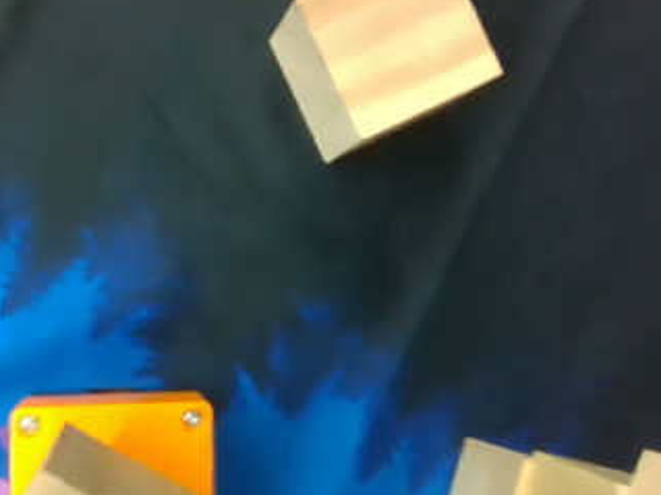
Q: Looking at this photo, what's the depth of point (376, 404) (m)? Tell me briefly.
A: Point (376, 404) has a depth from the camera of 0.413 m.
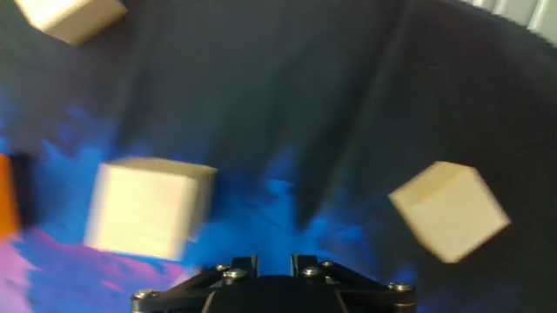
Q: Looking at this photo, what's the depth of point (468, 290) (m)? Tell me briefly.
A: Point (468, 290) has a depth from the camera of 0.324 m.
